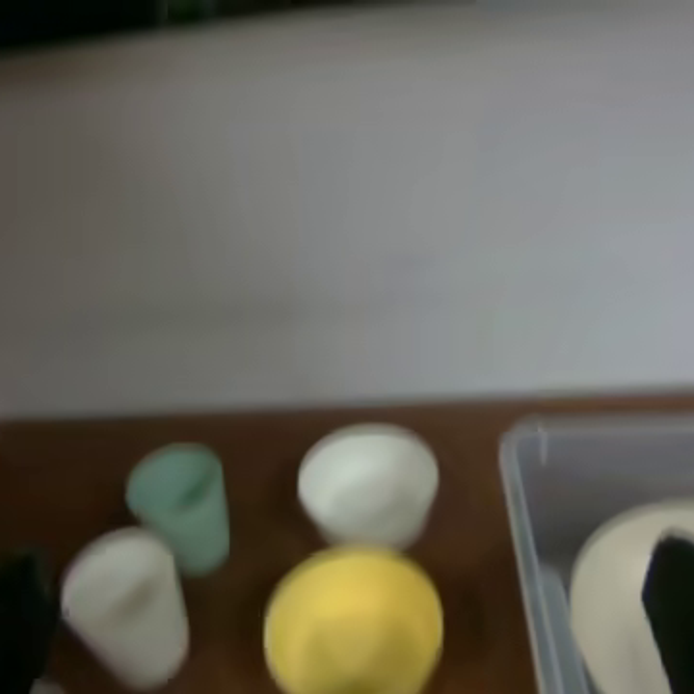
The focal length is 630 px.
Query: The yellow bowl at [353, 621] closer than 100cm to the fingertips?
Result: Yes
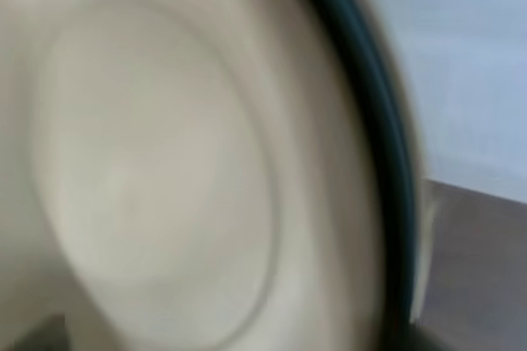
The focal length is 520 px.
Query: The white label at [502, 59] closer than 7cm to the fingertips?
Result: No
